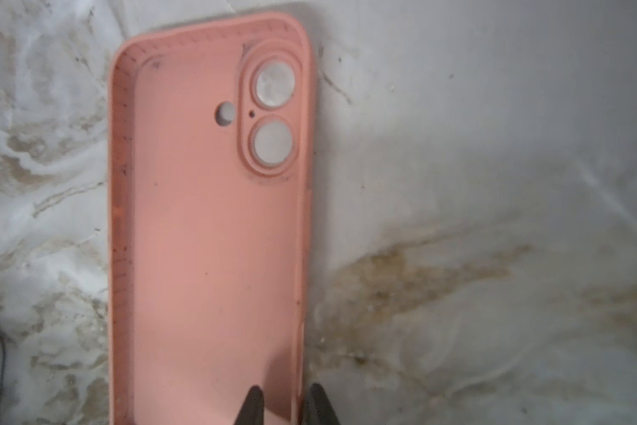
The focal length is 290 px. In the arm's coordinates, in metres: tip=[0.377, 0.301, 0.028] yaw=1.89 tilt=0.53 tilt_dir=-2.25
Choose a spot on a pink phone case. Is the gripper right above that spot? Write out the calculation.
Pink phone case: at (211, 250)
Going straight down, the gripper lands at: (284, 399)
Gap right in the image: about -0.028 m
Gap up in the image: about 0.046 m
Image right, in the arm's axes = (cos(yaw), sin(yaw)) = (cos(1.89), sin(1.89)) = (-0.314, 0.949)
Image up, in the arm's axes = (-sin(yaw), cos(yaw)) = (-0.949, -0.314)
Move = gap right * image right + gap up * image up = -0.028 * (-0.314, 0.949) + 0.046 * (-0.949, -0.314) = (-0.035, -0.041) m
New position = tip + move = (0.377, 0.301) + (-0.035, -0.041) = (0.342, 0.260) m
Length of the move = sqrt((-0.035)^2 + (-0.041)^2) = 0.054 m
Lined up (within 0.02 m)? 0.054 >= 0.02, so no
